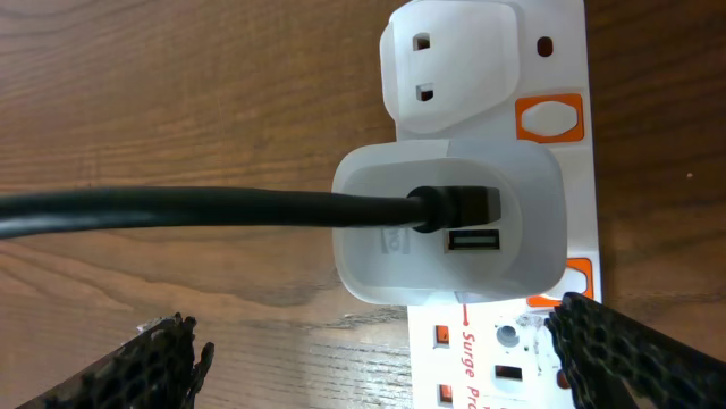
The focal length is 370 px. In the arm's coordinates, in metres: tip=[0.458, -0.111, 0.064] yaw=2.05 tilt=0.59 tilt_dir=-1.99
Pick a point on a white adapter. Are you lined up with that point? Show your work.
White adapter: at (495, 261)
Spot straight below the gripper: (384, 316)
Offset right in the image ~ 0.032 m
Offset up in the image ~ 0.020 m
Image right, in the arm's axes = (cos(yaw), sin(yaw)) = (cos(2.05), sin(2.05)) = (-0.461, 0.887)
Image up, in the arm's axes = (-sin(yaw), cos(yaw)) = (-0.887, -0.461)
Move = offset right * image right + offset up * image up = 0.032 * (-0.461, 0.887) + 0.020 * (-0.887, -0.461) = (-0.032, 0.019) m
Target = tip + move = (0.458, -0.111) + (-0.032, 0.019) = (0.426, -0.092) m
Length of the move = sqrt((-0.032)**2 + 0.019**2) = 0.037 m
Lined up (within 0.02 m)? 0.037 >= 0.02, so no
